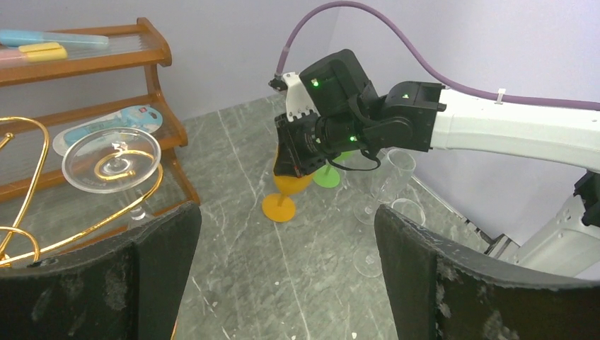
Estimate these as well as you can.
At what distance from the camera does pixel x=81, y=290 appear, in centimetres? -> 6.8
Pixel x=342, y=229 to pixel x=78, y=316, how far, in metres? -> 0.621
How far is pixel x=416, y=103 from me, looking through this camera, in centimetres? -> 33.6
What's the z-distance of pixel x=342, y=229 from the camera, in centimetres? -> 66.4
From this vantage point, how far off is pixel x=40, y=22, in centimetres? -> 48.2
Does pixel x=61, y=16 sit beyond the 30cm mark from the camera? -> yes
